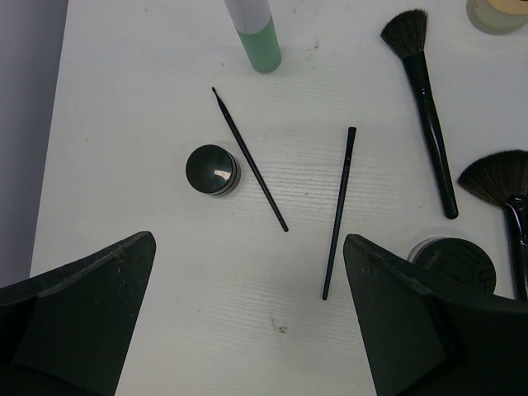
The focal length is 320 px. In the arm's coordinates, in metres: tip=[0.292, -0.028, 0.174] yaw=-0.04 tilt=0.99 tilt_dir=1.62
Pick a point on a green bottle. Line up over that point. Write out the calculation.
Green bottle: pixel (254, 37)
Going straight down, the gripper lands at: (279, 237)
Offset right in the image ~ -0.013 m
Offset up in the image ~ 0.159 m
Image right, in the arm's axes = (cos(yaw), sin(yaw)) = (cos(-0.04), sin(-0.04)) = (0.999, -0.040)
Image up, in the arm's axes = (-sin(yaw), cos(yaw)) = (0.040, 0.999)
Move = offset right * image right + offset up * image up = -0.013 * (0.999, -0.040) + 0.159 * (0.040, 0.999) = (-0.007, 0.159) m
Goal = tip + move = (0.292, -0.028) + (-0.007, 0.159) = (0.285, 0.131) m
Distance to move = sqrt((-0.007)**2 + 0.159**2) = 0.159 m
Already lined up (within 0.02 m)? 0.159 >= 0.02, so no
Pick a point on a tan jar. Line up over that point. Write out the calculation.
Tan jar: pixel (497, 12)
Going straight down, the gripper lands at: (279, 237)
Offset right in the image ~ 0.185 m
Offset up in the image ~ 0.185 m
Image right, in the arm's axes = (cos(yaw), sin(yaw)) = (cos(-0.04), sin(-0.04)) = (0.999, -0.040)
Image up, in the arm's axes = (-sin(yaw), cos(yaw)) = (0.040, 0.999)
Move = offset right * image right + offset up * image up = 0.185 * (0.999, -0.040) + 0.185 * (0.040, 0.999) = (0.192, 0.177) m
Goal = tip + move = (0.292, -0.028) + (0.192, 0.177) = (0.484, 0.149) m
Distance to move = sqrt(0.192**2 + 0.177**2) = 0.261 m
Already lined up (within 0.02 m)? 0.261 >= 0.02, so no
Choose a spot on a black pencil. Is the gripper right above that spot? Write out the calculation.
Black pencil: pixel (339, 213)
Going straight down, the gripper lands at: (279, 237)
Offset right in the image ~ 0.056 m
Offset up in the image ~ 0.022 m
Image right, in the arm's axes = (cos(yaw), sin(yaw)) = (cos(-0.04), sin(-0.04)) = (0.999, -0.040)
Image up, in the arm's axes = (-sin(yaw), cos(yaw)) = (0.040, 0.999)
Move = offset right * image right + offset up * image up = 0.056 * (0.999, -0.040) + 0.022 * (0.040, 0.999) = (0.057, 0.020) m
Goal = tip + move = (0.292, -0.028) + (0.057, 0.020) = (0.349, -0.008) m
Distance to move = sqrt(0.057**2 + 0.020**2) = 0.060 m
Lined up (within 0.02 m)? 0.060 >= 0.02, so no
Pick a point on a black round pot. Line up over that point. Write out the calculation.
Black round pot: pixel (213, 169)
Going straight down, the gripper lands at: (279, 237)
Offset right in the image ~ -0.056 m
Offset up in the image ~ 0.061 m
Image right, in the arm's axes = (cos(yaw), sin(yaw)) = (cos(-0.04), sin(-0.04)) = (0.999, -0.040)
Image up, in the arm's axes = (-sin(yaw), cos(yaw)) = (0.040, 0.999)
Move = offset right * image right + offset up * image up = -0.056 * (0.999, -0.040) + 0.061 * (0.040, 0.999) = (-0.054, 0.063) m
Goal = tip + move = (0.292, -0.028) + (-0.054, 0.063) = (0.238, 0.035) m
Distance to move = sqrt((-0.054)**2 + 0.063**2) = 0.083 m
Already lined up (within 0.02 m)? 0.083 >= 0.02, so no
